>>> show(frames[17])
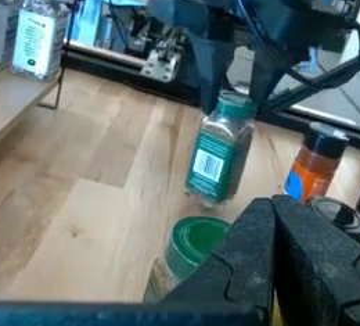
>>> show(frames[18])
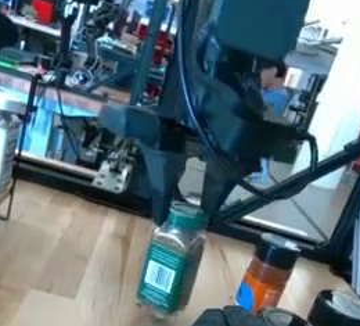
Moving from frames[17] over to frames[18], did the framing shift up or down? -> up
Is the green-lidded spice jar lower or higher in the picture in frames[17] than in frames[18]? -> higher
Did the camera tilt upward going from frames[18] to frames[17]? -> no
